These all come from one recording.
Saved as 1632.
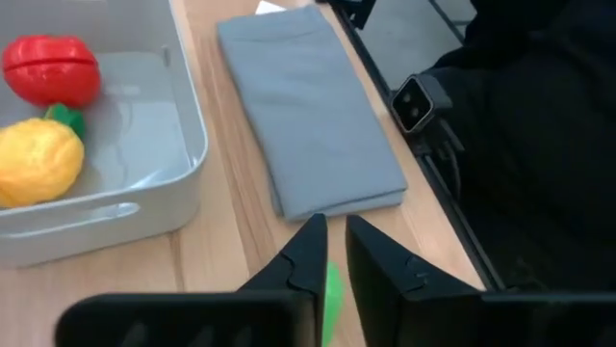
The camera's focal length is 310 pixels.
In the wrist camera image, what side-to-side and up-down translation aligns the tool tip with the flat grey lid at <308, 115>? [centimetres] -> The move is 1.3 cm left and 1.0 cm up.
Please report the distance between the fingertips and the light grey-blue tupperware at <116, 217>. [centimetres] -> That's about 12.6 cm.
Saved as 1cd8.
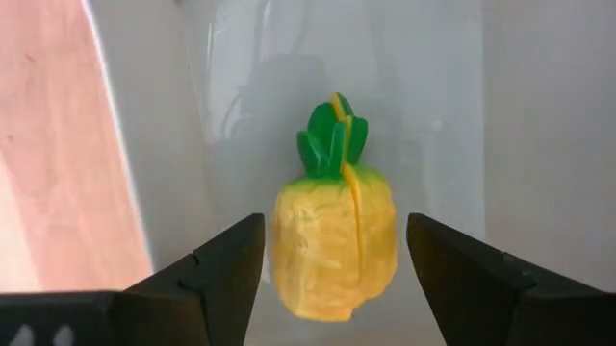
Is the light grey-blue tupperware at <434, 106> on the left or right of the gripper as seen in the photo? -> Confirmed: right.
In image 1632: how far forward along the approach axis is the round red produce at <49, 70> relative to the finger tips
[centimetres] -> The round red produce at <49, 70> is 12.2 cm ahead.
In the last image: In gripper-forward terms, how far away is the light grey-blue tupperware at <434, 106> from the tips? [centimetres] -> I'd say 3.6 cm.
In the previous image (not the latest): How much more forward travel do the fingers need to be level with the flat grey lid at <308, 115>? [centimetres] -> 19.5 cm along the approach axis.
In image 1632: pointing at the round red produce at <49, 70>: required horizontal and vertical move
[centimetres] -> Move 18.6 cm left and 5.1 cm up.
